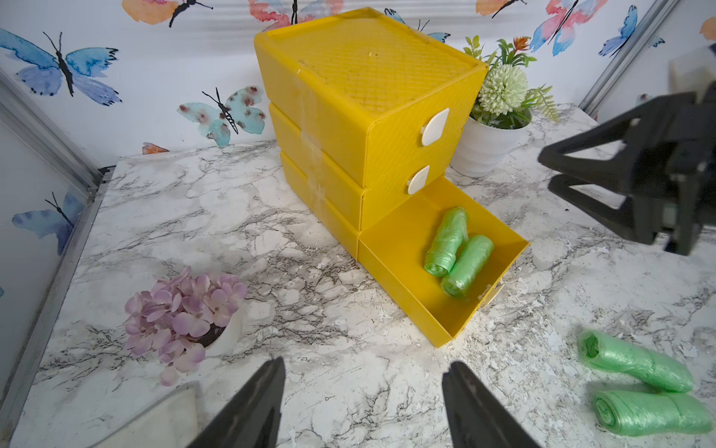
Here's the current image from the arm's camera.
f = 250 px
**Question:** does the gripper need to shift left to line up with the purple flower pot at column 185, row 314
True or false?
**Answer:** True.

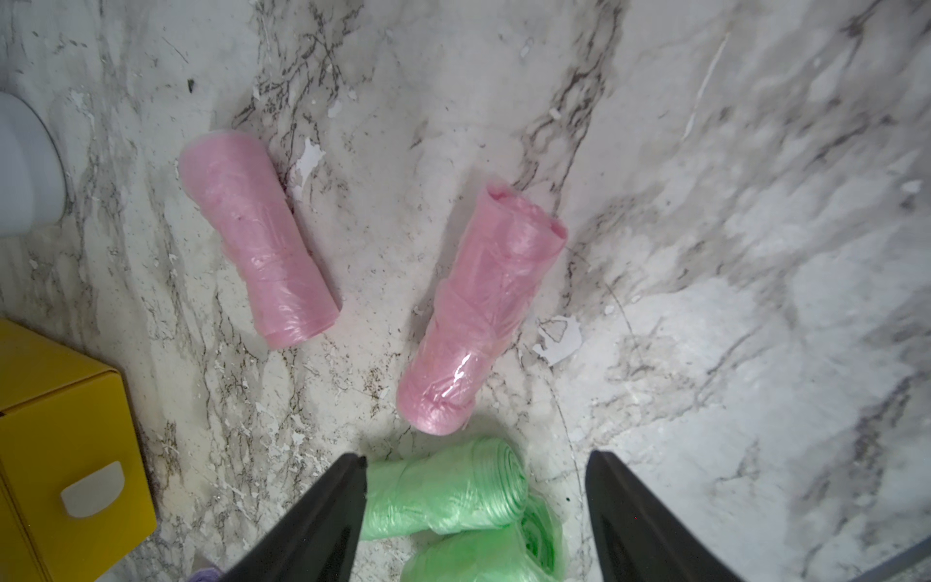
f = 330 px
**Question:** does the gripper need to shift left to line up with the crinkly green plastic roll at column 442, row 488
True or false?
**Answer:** True.

